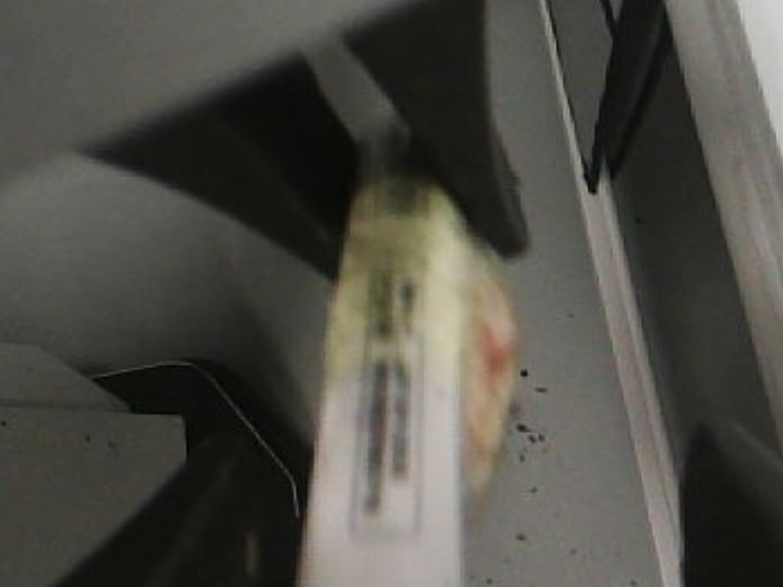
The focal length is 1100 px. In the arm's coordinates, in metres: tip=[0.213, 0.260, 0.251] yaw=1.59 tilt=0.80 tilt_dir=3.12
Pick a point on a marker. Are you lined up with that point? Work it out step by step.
Marker: at (389, 550)
Where the gripper would land if lowered straight down: (482, 509)
Offset right in the picture ≈ -0.009 m
Offset up in the picture ≈ -0.007 m
Picture right, in the arm's axes = (cos(yaw), sin(yaw)) = (cos(1.59), sin(1.59)) = (-0.019, 1.000)
Picture up, in the arm's axes = (-sin(yaw), cos(yaw)) = (-1.000, -0.019)
Move = offset right * picture right + offset up * picture up = -0.009 * (-0.019, 1.000) + (-0.007) * (-1.000, -0.019) = (0.007, -0.009) m
New position = tip + move = (0.213, 0.260) + (0.007, -0.009) = (0.220, 0.251) m
Length of the move = sqrt(0.007^2 + (-0.009)^2) = 0.011 m
Lined up (within 0.02 m)? 0.011 < 0.02, so yes
